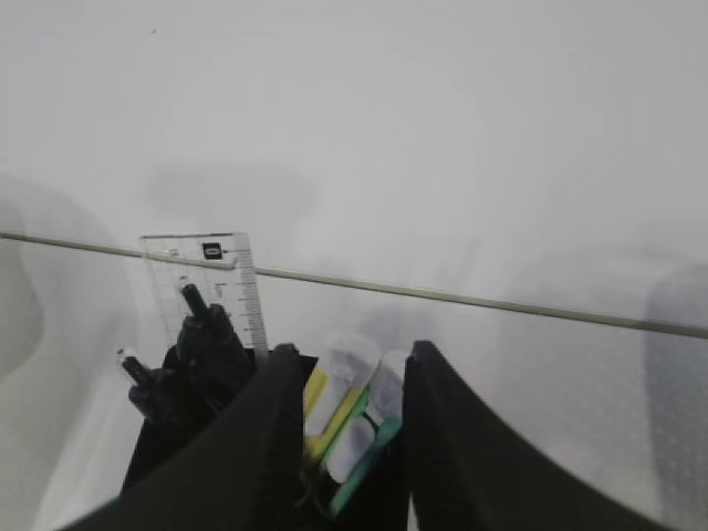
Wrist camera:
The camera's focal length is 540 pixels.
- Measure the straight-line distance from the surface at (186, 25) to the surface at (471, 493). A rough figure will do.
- It comes to 0.39 m.
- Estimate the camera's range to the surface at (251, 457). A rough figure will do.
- I'd say 0.08 m.
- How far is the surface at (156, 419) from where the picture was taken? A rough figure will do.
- Somewhere near 0.15 m.
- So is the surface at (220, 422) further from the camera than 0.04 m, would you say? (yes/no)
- Yes.
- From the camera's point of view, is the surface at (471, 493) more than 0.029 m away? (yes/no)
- Yes.
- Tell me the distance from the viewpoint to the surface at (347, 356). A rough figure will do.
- Close to 0.15 m.
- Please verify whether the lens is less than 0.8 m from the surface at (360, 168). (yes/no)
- Yes.
